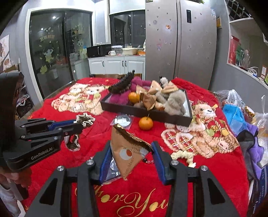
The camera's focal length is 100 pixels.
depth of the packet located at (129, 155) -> about 0.097 meters
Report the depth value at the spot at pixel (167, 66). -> about 1.125 meters
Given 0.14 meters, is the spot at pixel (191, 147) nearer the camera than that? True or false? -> false
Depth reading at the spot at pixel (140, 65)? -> about 1.617 meters
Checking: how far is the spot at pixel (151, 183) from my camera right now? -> about 0.170 meters
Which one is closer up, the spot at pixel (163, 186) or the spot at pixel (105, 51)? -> the spot at pixel (163, 186)
